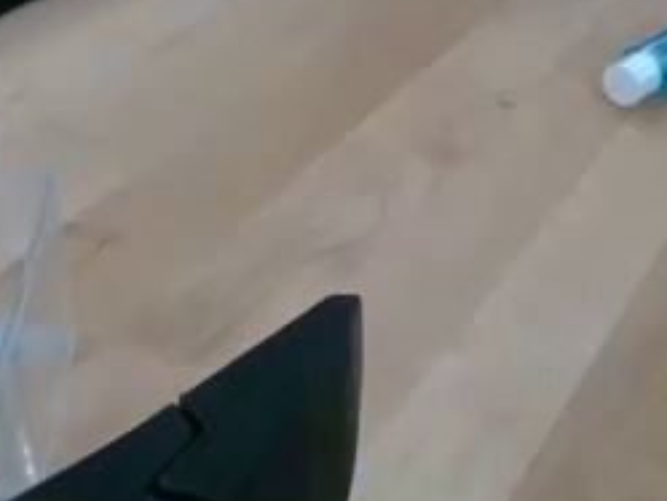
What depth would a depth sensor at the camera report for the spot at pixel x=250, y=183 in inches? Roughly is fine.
14 inches
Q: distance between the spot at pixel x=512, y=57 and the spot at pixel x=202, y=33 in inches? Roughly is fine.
6 inches
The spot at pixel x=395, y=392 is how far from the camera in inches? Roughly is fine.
12 inches
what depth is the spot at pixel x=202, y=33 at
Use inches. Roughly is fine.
16 inches
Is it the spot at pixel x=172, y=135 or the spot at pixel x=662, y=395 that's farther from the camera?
The spot at pixel x=172, y=135
